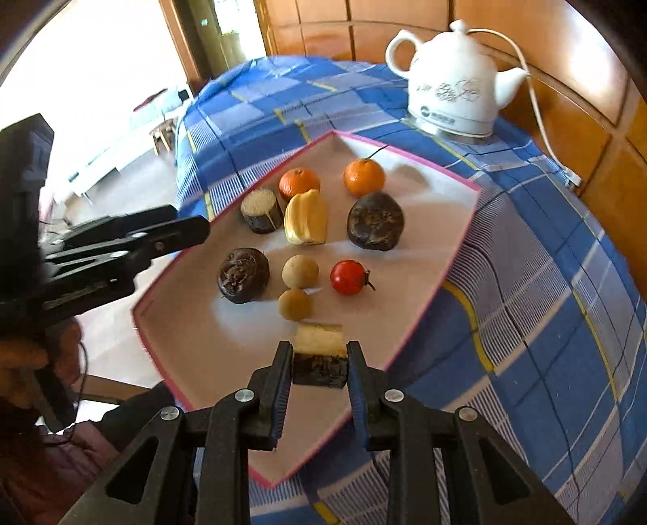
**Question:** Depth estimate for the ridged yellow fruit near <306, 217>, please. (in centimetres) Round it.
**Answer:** 20 centimetres.

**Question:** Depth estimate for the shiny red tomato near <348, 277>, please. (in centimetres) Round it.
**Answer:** 17 centimetres.

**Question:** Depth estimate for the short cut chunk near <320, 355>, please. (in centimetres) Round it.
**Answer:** 11 centimetres.

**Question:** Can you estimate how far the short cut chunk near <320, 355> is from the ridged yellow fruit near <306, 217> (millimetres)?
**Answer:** 125 millimetres.

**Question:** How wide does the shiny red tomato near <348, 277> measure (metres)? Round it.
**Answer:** 0.03 metres.

